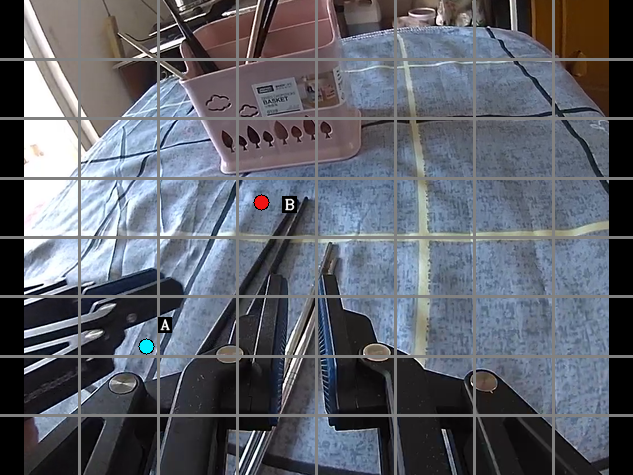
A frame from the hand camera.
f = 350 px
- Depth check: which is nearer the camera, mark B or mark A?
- That's mark A.
